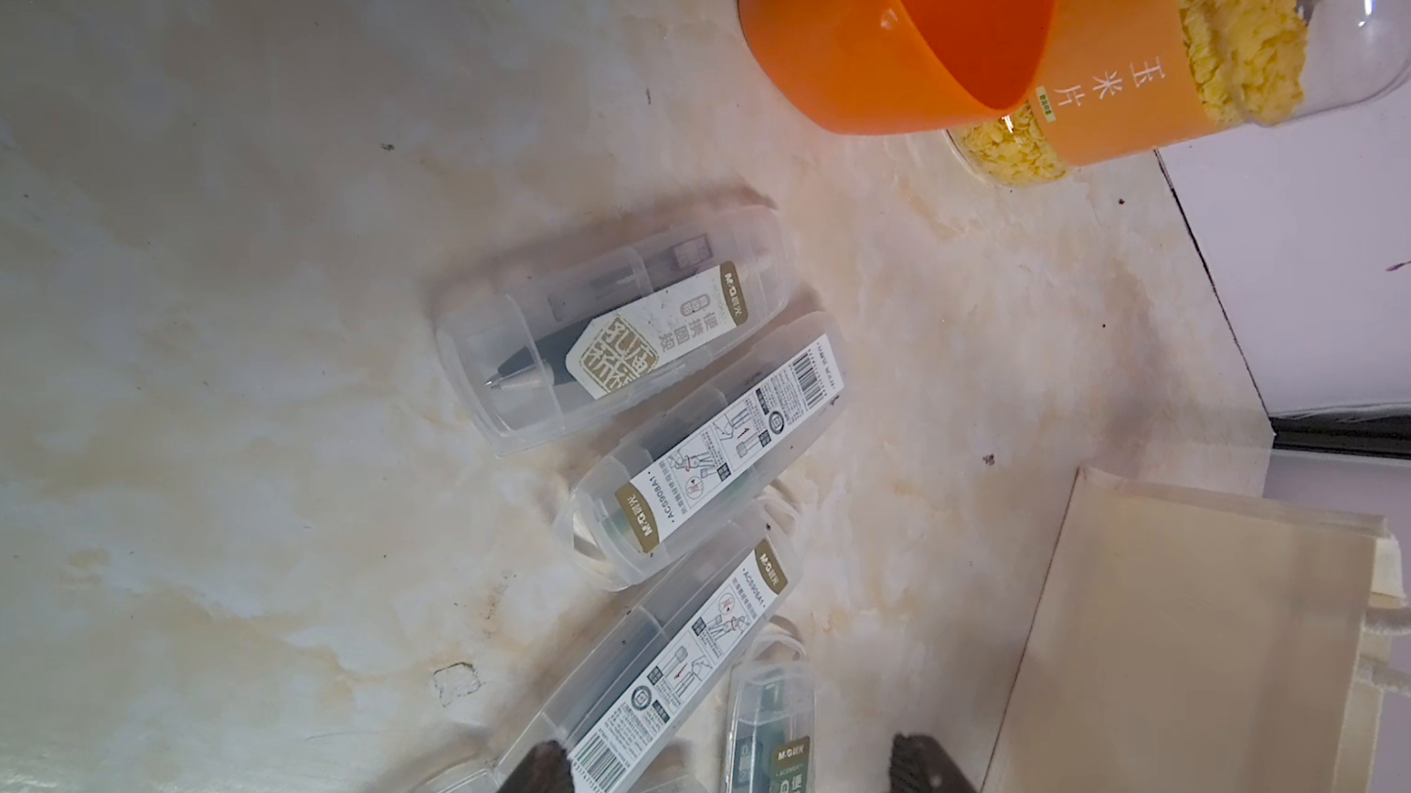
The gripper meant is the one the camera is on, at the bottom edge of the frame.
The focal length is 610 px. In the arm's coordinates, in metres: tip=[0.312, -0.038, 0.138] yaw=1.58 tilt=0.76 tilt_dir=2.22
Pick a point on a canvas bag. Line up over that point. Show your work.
Canvas bag: at (1171, 716)
Spot straight below the gripper: (487, 590)
Error right in the picture ≈ 0.347 m
Error up in the picture ≈ -0.108 m
Picture right, in the arm's axes = (cos(yaw), sin(yaw)) = (cos(1.58), sin(1.58)) = (-0.009, 1.000)
Picture up, in the arm's axes = (-sin(yaw), cos(yaw)) = (-1.000, -0.009)
Move = error right × picture right + error up × picture up = 0.347 × (-0.009, 1.000) + (-0.108) × (-1.000, -0.009) = (0.105, 0.348) m
Goal = tip + move = (0.312, -0.038) + (0.105, 0.348) = (0.417, 0.310) m
Length of the move = √(0.105² + 0.348²) = 0.363 m
Already lined up (within 0.02 m)? 0.363 ≥ 0.02, so no
